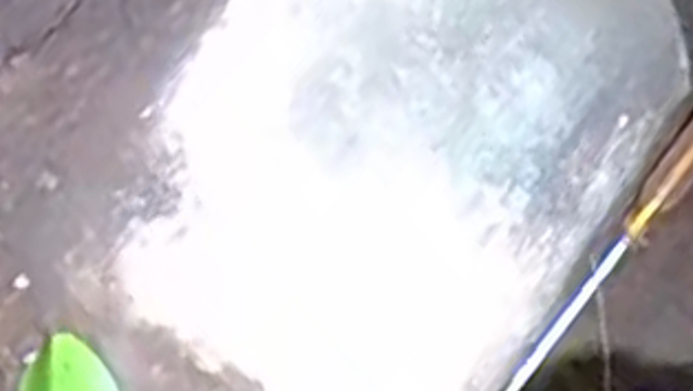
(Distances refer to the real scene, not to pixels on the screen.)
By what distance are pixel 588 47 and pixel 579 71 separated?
1.2 centimetres

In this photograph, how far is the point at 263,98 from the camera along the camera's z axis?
25.54 inches

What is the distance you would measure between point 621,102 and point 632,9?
0.04m

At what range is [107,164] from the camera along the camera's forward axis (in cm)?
68.3

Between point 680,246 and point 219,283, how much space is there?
239mm

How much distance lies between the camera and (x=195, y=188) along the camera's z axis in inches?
25.83

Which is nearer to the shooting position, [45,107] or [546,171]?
[546,171]

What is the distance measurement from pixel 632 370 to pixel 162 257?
0.25m

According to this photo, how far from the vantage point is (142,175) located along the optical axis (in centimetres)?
67.3

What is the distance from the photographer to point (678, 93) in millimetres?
680

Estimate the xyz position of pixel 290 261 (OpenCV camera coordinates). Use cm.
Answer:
(-2.6, 3.1, 62.8)

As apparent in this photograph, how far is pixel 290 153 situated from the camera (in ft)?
2.07

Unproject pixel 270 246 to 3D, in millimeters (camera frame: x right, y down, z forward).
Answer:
(-36, 24, 631)

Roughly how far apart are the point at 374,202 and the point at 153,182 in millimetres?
123

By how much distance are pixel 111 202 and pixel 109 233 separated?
16 mm

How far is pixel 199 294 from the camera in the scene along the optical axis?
0.64 m

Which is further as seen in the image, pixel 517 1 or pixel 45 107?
pixel 45 107

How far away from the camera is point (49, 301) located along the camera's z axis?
0.67 metres

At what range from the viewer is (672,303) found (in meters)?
0.69

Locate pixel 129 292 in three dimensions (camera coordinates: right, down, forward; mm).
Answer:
(-106, 48, 657)
